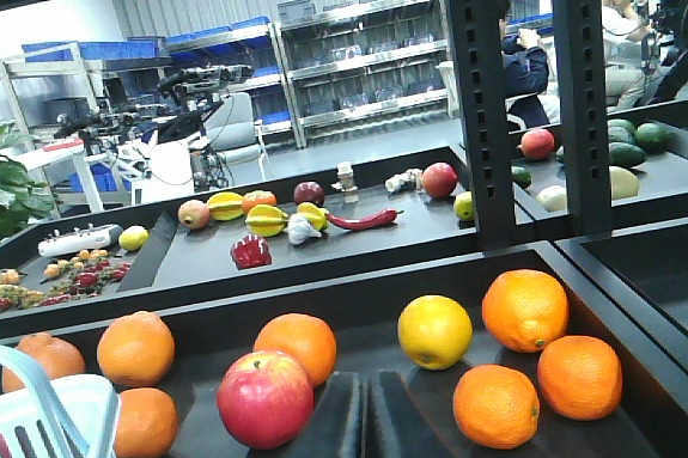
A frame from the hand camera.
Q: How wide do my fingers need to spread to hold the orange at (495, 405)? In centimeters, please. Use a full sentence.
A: For the orange at (495, 405), the width is 7.5 cm.
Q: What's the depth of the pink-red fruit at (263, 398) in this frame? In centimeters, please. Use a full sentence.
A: From where the picture was taken, the pink-red fruit at (263, 398) is about 57.5 cm away.
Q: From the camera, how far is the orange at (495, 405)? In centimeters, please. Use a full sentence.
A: The orange at (495, 405) has a depth from the camera of 51.2 cm.
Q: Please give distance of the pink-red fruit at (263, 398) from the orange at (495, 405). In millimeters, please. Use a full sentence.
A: Measured in 3D, the distance from the pink-red fruit at (263, 398) to the orange at (495, 405) is 218 mm.
